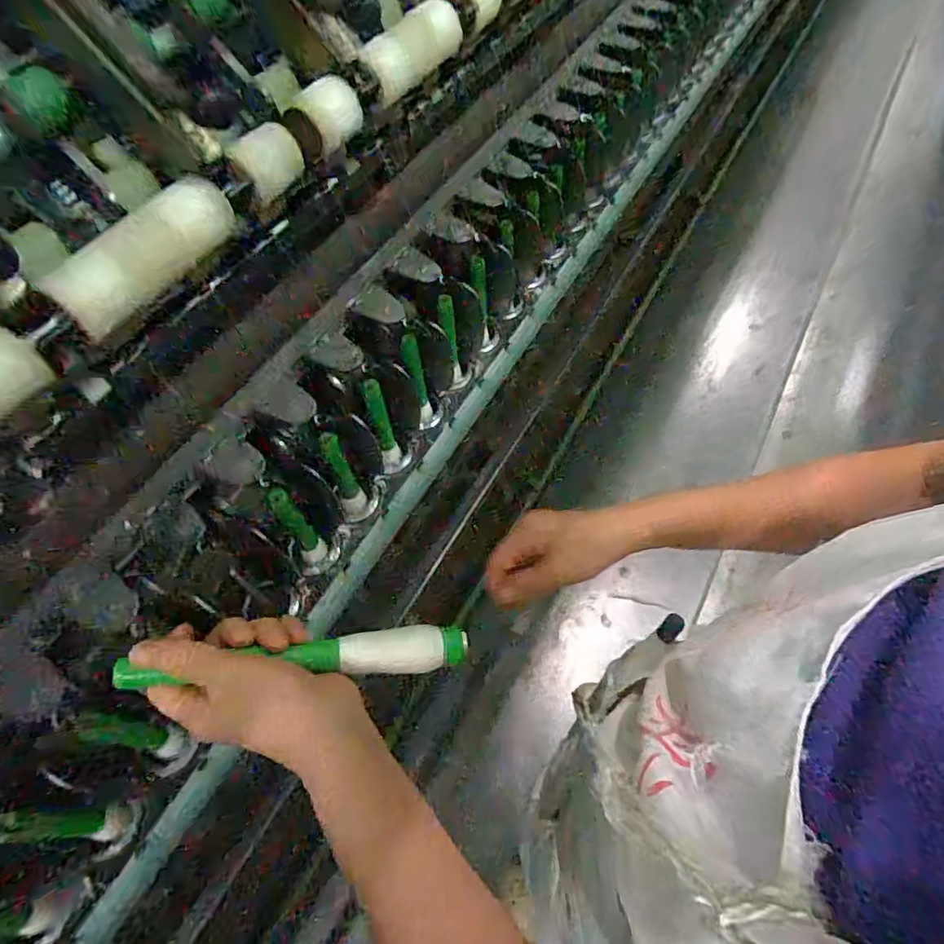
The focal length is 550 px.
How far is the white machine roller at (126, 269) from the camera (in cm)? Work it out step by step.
Edges: (64, 310), (224, 193)
Physical size ≈ 11.3 cm
Size in pixels = √((224 − 64)² + (310 − 193)²) = 198 px
Depth = focal length × physical size ÷ size in pixels = 550 × 11.3 ÷ 198 = 31.4 cm
